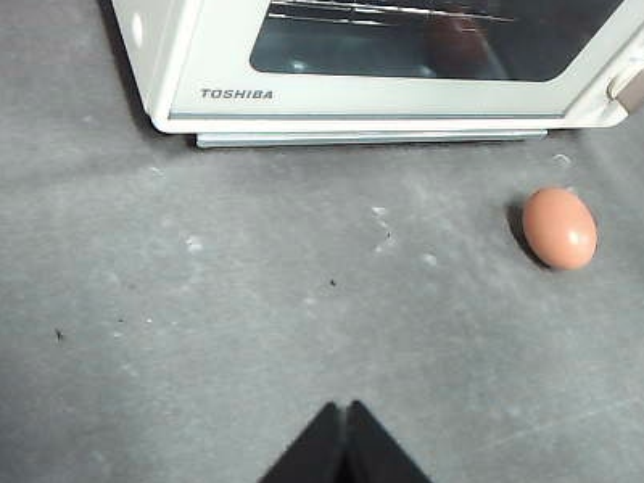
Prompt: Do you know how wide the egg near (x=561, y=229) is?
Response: 5.7 centimetres

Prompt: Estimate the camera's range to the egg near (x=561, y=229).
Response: 47.6 centimetres

